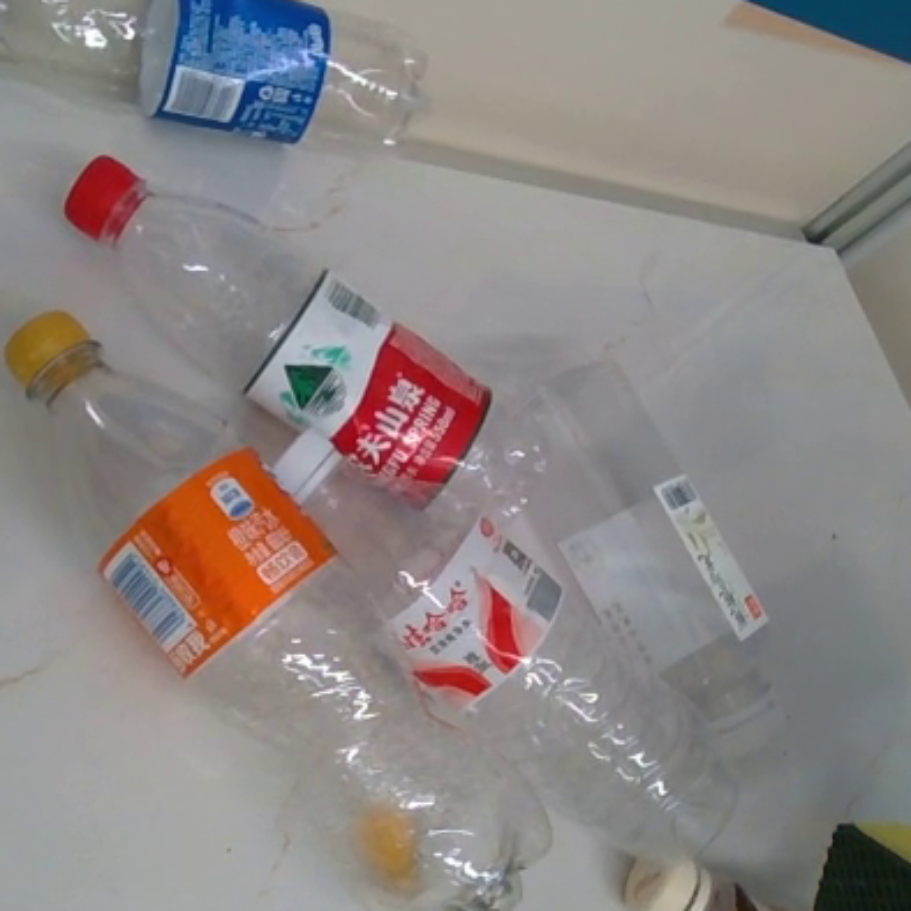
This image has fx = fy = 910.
The red cap at column 107, row 193 lies at a distance from the white label at column 482, row 616 of about 222 millimetres.
From the image, the width of the red cap is estimated at 23 millimetres.
The picture puts the white label at column 482, row 616 at a depth of 338 millimetres.
